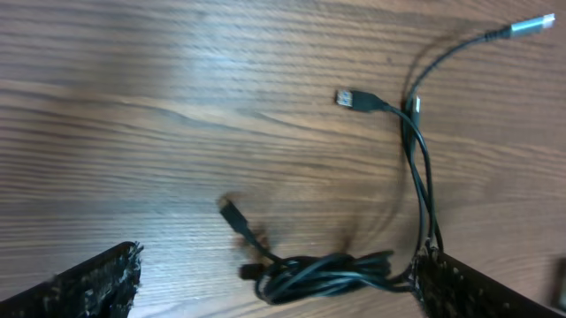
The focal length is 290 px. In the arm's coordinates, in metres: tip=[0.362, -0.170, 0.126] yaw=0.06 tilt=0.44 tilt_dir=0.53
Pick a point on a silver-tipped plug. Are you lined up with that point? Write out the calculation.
Silver-tipped plug: at (533, 26)
Going straight down, the gripper lands at: (212, 161)
Gap right in the image ≈ 0.348 m
Gap up in the image ≈ 0.120 m
Image right, in the arm's axes = (cos(yaw), sin(yaw)) = (cos(0.06), sin(0.06)) = (0.998, 0.060)
Image up, in the arm's axes = (-sin(yaw), cos(yaw)) = (-0.060, 0.998)
Move = gap right × image right + gap up × image up = 0.348 × (0.998, 0.060) + 0.120 × (-0.060, 0.998) = (0.340, 0.141) m
Target = tip + move = (0.362, -0.170) + (0.340, 0.141) = (0.702, -0.029) m
Length of the move = √(0.340² + 0.141²) = 0.368 m
Lined up (within 0.02 m)? 0.368 ≥ 0.02, so no
